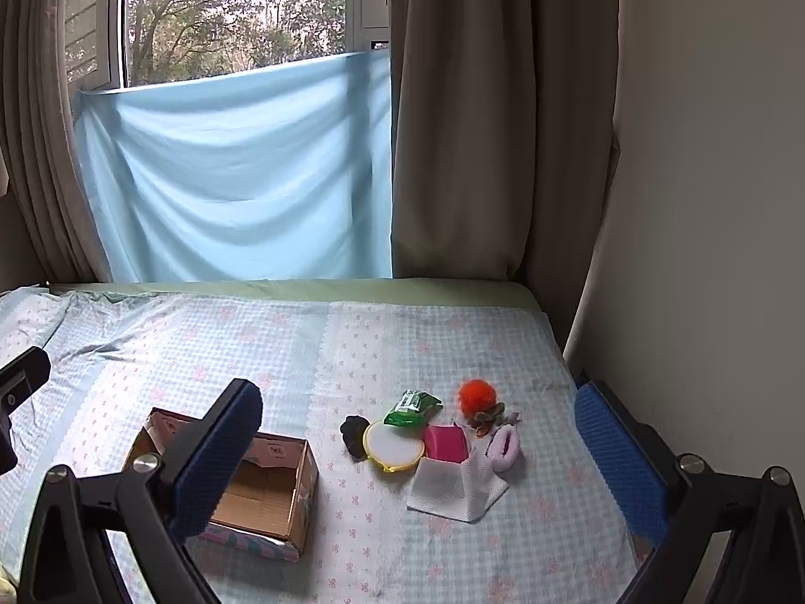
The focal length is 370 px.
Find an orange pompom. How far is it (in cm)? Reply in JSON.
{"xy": [474, 395], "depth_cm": 65.0}
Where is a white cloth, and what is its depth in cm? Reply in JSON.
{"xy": [457, 491], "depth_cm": 54.0}
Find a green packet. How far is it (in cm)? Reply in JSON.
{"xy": [410, 412], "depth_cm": 62.6}
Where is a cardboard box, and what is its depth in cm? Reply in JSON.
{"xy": [262, 513], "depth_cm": 48.6}
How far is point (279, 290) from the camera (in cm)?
101.3
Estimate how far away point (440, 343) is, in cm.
84.1
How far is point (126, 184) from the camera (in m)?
1.06
